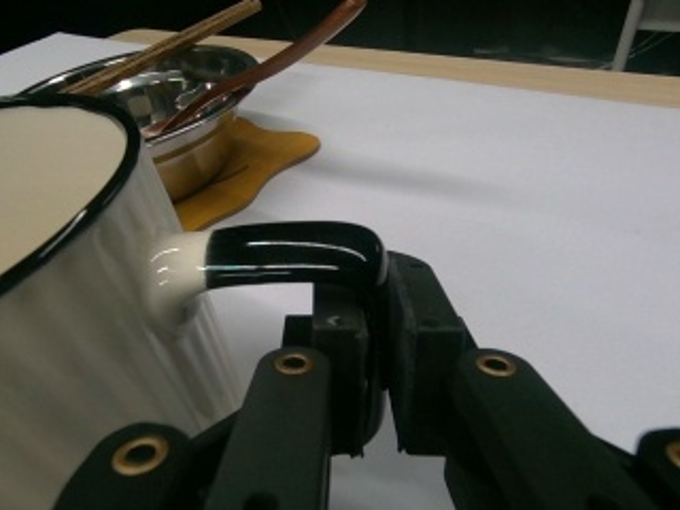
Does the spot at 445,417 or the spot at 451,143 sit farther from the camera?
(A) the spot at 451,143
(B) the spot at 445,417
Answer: A
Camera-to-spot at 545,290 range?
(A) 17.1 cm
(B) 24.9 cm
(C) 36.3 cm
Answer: A
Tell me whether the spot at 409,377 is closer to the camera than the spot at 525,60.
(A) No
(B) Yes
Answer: B
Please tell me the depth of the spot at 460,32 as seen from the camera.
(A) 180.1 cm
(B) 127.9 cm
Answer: A
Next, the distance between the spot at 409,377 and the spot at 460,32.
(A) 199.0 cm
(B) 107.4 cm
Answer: A
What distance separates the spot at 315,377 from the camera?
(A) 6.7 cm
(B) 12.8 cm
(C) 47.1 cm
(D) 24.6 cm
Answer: A
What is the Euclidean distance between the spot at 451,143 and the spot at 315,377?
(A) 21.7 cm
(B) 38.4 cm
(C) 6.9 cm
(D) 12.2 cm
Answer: A
